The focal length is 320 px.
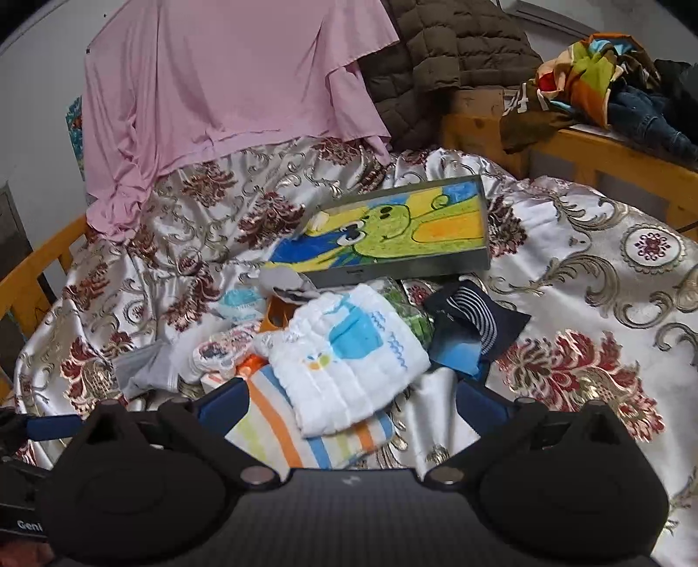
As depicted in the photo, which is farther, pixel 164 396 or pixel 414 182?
pixel 414 182

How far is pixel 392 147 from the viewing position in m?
0.855

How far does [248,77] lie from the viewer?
0.893 meters

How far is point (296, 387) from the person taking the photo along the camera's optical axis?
249mm

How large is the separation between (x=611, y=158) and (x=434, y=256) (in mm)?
341

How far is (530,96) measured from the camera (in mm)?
438

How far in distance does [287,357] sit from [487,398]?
19.7 centimetres

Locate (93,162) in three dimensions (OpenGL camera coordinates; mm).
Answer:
(-994, 543, -852)

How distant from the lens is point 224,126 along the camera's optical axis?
36.15 inches

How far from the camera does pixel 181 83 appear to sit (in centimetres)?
84.3

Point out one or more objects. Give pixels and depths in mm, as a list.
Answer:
- tray (392, 227): 550 mm
- dark navy striped garment (475, 318): 345 mm
- white quilted cloth (349, 353): 264 mm
- pink sheet (227, 87): 881 mm
- striped cloth (279, 428): 237 mm

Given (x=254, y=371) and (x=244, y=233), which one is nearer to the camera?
(x=254, y=371)

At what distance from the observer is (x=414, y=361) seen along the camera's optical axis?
26.0 cm

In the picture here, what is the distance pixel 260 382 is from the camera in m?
0.278

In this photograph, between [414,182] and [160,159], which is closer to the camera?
[414,182]

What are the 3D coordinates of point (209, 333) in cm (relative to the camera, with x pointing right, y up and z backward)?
(-16.5, -3.4, -34.7)

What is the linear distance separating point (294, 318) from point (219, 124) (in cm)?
96.1

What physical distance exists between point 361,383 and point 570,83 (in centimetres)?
58.6
